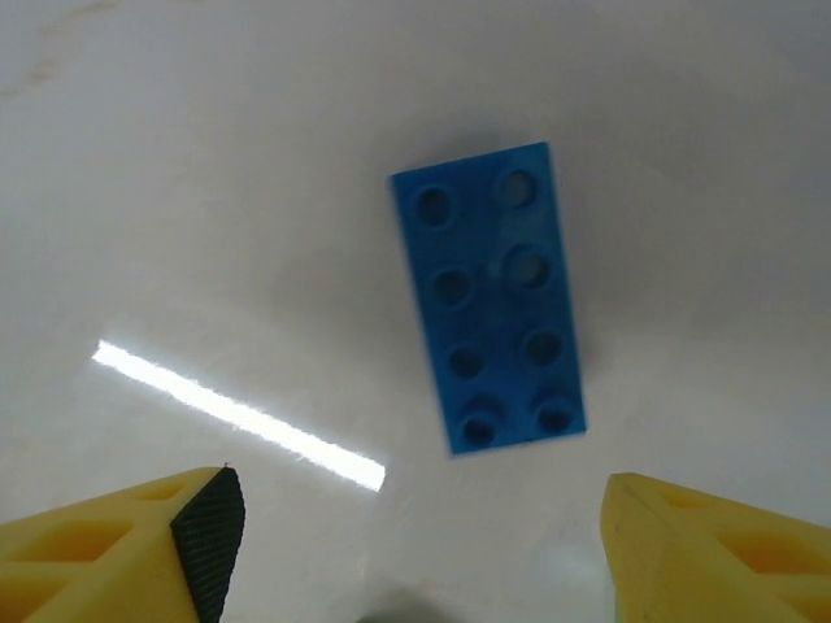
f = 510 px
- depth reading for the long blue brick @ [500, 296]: 102mm
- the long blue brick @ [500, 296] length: 60mm
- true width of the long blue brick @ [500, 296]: 30mm
